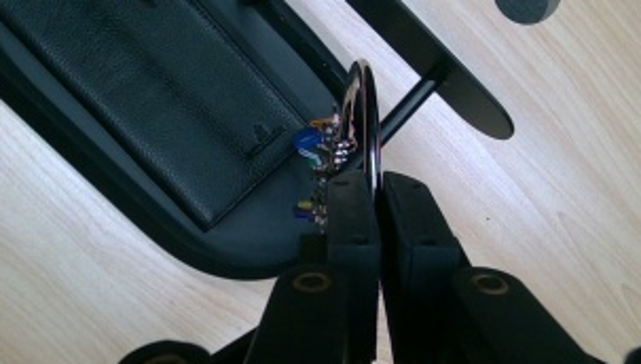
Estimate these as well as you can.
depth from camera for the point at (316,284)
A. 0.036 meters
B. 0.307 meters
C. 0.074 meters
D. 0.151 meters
C. 0.074 meters
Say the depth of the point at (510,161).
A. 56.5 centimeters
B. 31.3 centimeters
B. 31.3 centimeters
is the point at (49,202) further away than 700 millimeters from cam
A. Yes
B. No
B. No
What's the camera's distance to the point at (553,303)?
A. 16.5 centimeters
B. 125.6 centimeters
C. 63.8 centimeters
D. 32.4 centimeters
D. 32.4 centimeters
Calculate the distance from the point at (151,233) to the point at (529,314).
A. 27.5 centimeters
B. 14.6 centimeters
A. 27.5 centimeters
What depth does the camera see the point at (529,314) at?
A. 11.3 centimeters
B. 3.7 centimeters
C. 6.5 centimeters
C. 6.5 centimeters
